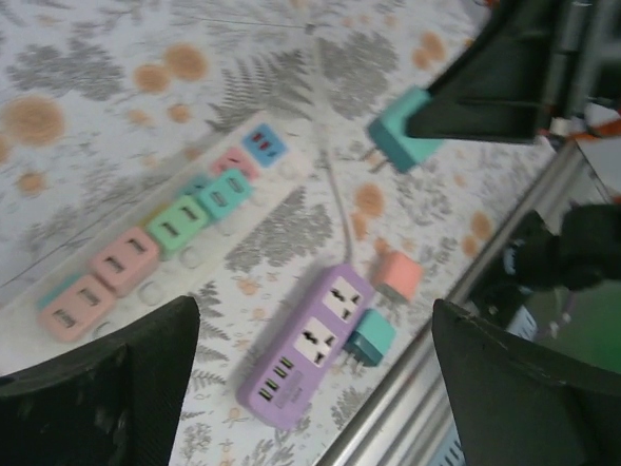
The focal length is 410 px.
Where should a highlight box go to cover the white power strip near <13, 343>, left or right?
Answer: left
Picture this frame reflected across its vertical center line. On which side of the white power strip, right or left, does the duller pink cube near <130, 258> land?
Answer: left
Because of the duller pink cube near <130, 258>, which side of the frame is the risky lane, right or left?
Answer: left
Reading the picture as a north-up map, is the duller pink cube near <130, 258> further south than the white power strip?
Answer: no
